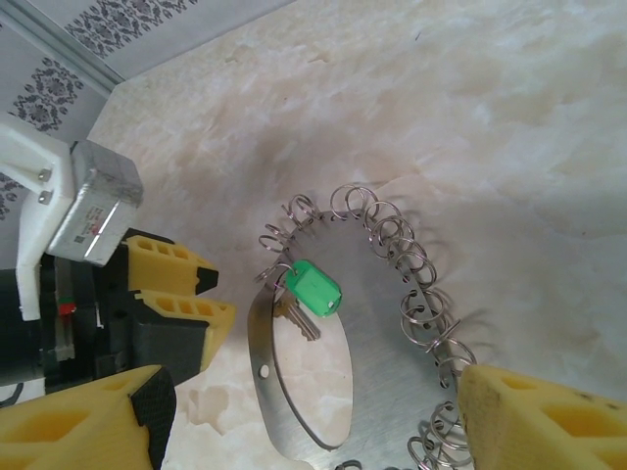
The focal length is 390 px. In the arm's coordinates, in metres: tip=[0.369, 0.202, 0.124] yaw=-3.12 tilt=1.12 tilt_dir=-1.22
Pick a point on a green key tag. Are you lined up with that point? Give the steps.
Green key tag: at (308, 283)
Where the gripper would land, going straight down: (454, 427)
Offset right in the picture: about -0.074 m
Offset up in the picture: about 0.089 m
Picture right, in the arm's axes = (cos(yaw), sin(yaw)) = (cos(-3.12), sin(-3.12)) = (-1.000, -0.022)
Picture up, in the arm's axes = (-sin(yaw), cos(yaw)) = (0.022, -1.000)
Move = offset right * picture right + offset up * picture up = -0.074 * (-1.000, -0.022) + 0.089 * (0.022, -1.000) = (0.076, -0.087) m
Goal = tip + move = (0.369, 0.202) + (0.076, -0.087) = (0.445, 0.115) m
Distance to move = sqrt(0.076^2 + (-0.087)^2) = 0.116 m
Lined up (within 0.02 m)? 0.116 >= 0.02, so no
